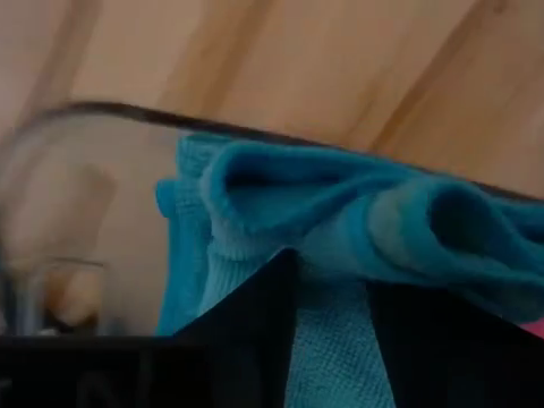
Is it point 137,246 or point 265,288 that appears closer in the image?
point 265,288

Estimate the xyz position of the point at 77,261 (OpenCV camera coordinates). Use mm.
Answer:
(-108, 32, 214)

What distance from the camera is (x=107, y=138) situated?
0.621 feet

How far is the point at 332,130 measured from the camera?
6.28 inches

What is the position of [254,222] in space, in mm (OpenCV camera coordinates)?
(-5, 5, 104)

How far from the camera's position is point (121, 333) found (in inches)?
8.58

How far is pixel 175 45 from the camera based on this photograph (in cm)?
16.9

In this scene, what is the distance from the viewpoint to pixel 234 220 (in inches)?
4.10

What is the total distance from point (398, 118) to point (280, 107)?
0.05 m

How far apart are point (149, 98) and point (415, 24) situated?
0.400 feet

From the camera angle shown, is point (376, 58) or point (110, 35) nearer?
point (376, 58)

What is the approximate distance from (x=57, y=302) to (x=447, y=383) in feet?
0.75

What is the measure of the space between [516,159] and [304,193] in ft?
0.33

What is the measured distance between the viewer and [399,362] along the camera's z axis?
0.08 metres

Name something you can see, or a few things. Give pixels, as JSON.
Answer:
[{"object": "folded sky-blue towel", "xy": [416, 227]}]

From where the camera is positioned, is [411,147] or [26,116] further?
[26,116]

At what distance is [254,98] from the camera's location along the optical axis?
0.542 ft

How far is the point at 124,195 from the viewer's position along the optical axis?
19.5 centimetres
